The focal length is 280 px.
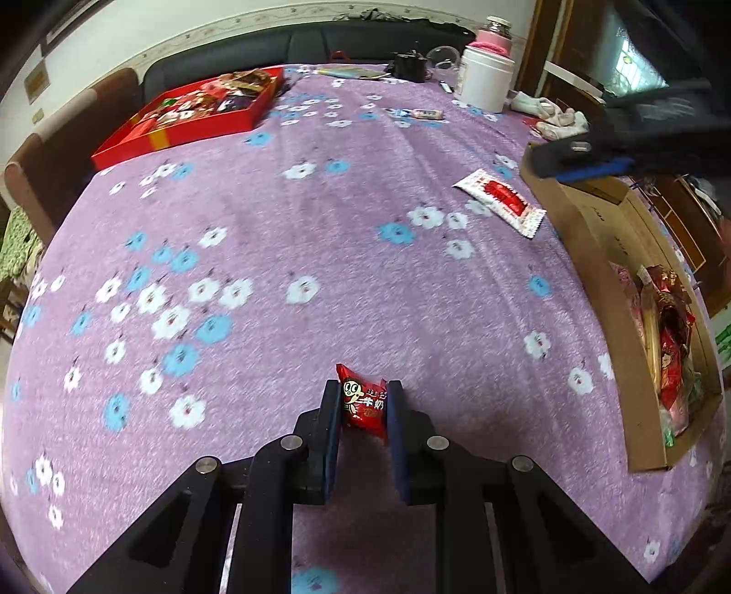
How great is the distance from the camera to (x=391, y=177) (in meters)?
0.210

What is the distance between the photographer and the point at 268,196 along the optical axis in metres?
0.194

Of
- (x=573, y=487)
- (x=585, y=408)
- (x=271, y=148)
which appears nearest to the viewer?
(x=573, y=487)

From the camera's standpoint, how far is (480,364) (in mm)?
139

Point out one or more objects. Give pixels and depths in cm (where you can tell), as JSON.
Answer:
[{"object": "purple cloth", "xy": [319, 219], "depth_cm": 18.3}, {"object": "white canister", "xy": [484, 79]}, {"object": "small red candy packet", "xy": [362, 402], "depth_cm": 10.9}, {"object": "pink flask", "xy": [495, 41]}, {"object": "open cardboard box", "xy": [589, 255], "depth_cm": 15.6}, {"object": "small wrapped bar", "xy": [422, 112], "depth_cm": 27.8}]

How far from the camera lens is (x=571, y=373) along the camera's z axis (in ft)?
0.446

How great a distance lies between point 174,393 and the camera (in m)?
0.121

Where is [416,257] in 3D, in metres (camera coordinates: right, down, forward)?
(0.035, -0.036, 0.171)

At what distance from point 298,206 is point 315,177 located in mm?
39

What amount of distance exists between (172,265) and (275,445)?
15.4cm

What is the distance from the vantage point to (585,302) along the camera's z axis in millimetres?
160

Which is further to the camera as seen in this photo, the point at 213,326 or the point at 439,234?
the point at 439,234

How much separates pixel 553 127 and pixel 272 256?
19.19 inches

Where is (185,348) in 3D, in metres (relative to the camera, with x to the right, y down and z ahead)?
(-0.098, 0.019, 0.133)

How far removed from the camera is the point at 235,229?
0.177 metres

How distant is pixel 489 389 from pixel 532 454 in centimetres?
4.5

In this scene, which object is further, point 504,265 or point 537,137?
point 537,137

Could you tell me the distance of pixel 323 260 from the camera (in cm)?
16.6
